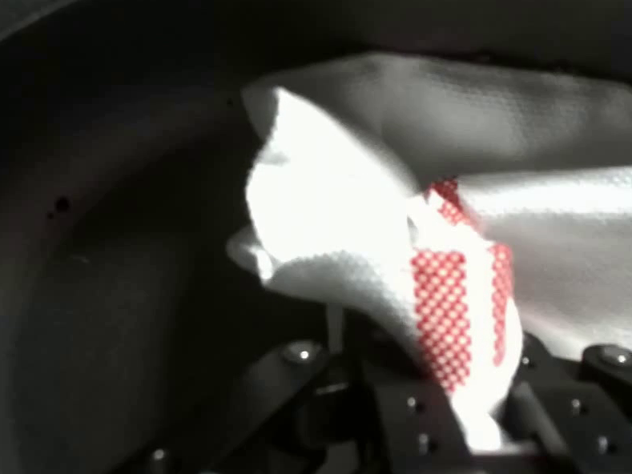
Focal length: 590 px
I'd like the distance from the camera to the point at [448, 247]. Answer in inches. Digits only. 4.6
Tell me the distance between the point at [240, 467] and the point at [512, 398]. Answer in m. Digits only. 0.052
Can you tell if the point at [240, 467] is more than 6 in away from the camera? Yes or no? no
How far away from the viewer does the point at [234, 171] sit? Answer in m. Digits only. 0.169
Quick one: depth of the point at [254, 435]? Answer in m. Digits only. 0.095
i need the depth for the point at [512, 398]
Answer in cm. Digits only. 11.0
